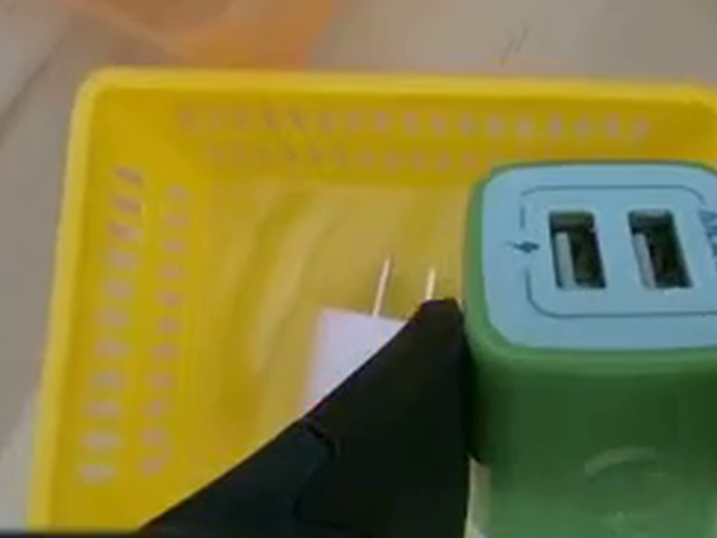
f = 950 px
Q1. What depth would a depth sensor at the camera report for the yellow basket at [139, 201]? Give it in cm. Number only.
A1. 24.5

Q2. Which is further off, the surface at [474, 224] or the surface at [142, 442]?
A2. surface at [142, 442]

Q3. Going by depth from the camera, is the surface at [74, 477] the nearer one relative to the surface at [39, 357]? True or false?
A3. true

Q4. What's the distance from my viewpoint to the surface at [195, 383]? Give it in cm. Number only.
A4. 26.8

